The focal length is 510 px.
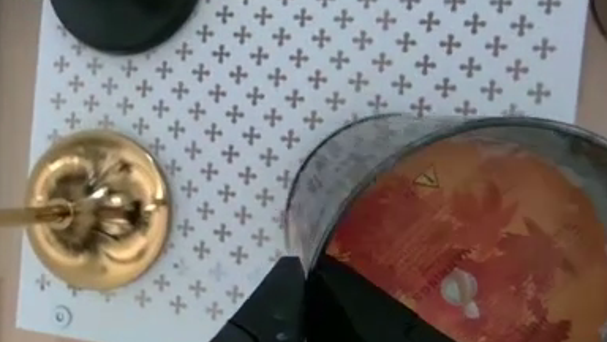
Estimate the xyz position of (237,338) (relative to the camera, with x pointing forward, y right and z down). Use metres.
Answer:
(0.068, -0.009, 0.023)

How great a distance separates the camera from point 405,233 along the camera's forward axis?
4.93 inches

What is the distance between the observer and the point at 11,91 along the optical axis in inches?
14.21

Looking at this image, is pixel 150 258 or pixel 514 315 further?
pixel 150 258

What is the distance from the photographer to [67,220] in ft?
0.642

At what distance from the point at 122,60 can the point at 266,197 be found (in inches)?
3.29

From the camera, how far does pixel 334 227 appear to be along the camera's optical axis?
0.326 feet

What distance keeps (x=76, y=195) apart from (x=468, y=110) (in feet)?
0.507

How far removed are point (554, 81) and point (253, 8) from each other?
0.114 meters

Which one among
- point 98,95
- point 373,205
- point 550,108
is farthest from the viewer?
point 98,95

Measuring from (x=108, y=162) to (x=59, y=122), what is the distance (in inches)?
1.33

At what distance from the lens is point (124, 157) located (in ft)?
0.661

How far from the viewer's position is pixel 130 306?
207 millimetres

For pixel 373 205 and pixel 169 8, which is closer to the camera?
pixel 373 205

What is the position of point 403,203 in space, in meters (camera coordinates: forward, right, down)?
(0.125, 0.023, 0.008)

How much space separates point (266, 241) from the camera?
20.1 cm

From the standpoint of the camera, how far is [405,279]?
12.5 centimetres
